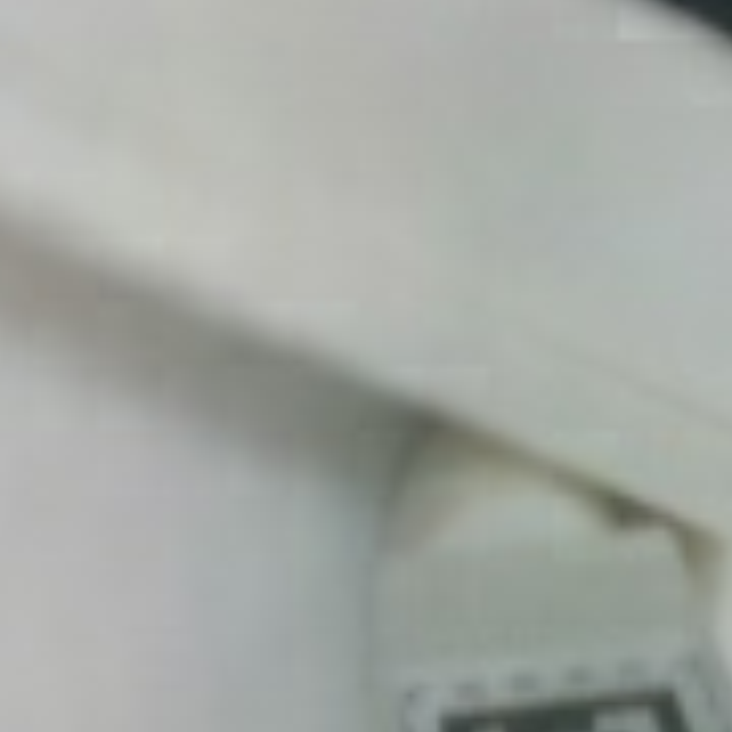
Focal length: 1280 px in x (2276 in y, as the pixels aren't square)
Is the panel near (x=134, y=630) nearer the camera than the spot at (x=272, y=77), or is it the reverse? The spot at (x=272, y=77)
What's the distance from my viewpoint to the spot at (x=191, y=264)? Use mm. 132 mm
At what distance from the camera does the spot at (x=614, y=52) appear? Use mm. 126 mm
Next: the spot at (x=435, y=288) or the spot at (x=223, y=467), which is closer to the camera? The spot at (x=435, y=288)
